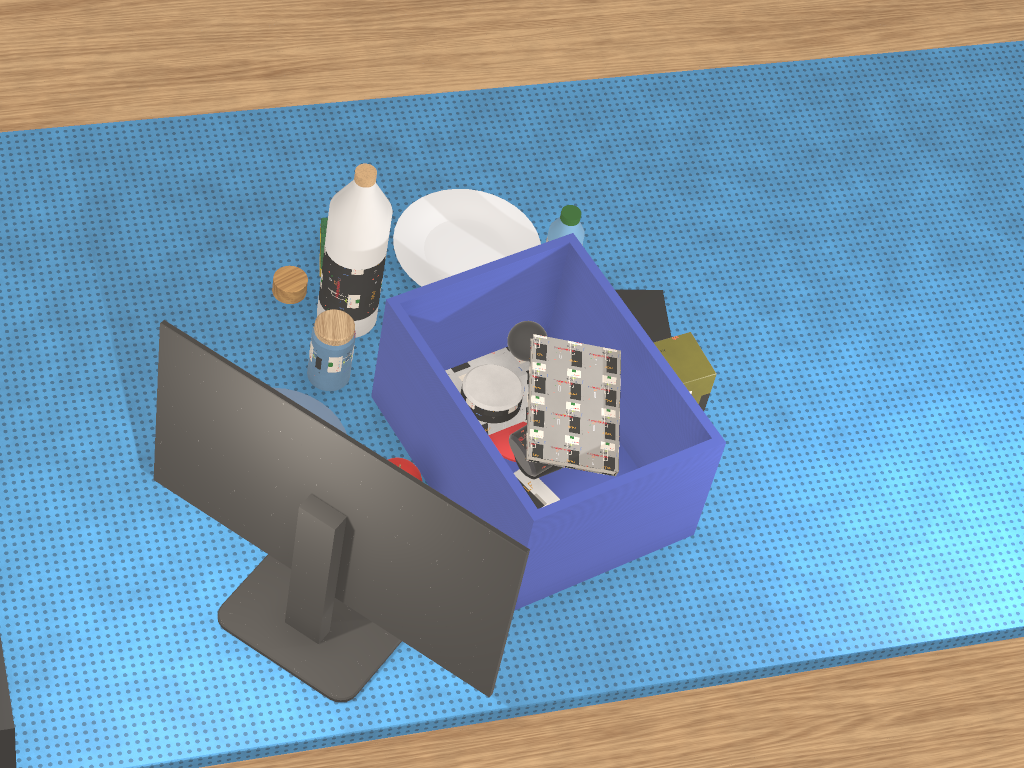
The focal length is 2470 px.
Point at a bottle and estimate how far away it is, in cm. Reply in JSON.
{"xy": [356, 250], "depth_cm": 342.8}
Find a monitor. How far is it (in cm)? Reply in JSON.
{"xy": [329, 533], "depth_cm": 305.2}
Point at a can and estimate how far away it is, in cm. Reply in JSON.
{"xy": [493, 393], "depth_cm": 336.0}
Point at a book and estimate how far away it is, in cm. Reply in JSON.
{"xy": [573, 405], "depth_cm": 331.9}
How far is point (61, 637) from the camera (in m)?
3.21
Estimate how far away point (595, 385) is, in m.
3.34
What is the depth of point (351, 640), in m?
3.26
